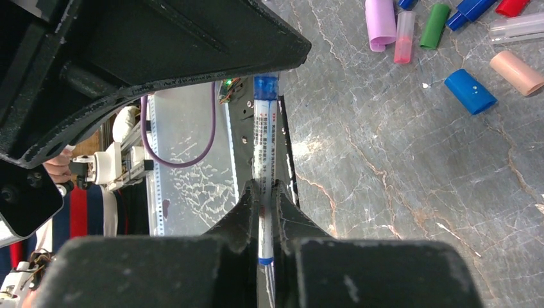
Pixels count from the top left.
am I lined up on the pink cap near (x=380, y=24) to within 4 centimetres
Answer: No
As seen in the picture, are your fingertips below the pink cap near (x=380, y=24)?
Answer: Yes
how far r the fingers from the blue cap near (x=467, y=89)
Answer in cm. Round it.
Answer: Around 15 centimetres
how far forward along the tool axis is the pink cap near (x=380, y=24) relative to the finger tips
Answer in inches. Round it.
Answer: Around 6 inches
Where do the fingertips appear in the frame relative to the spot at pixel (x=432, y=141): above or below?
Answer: Below
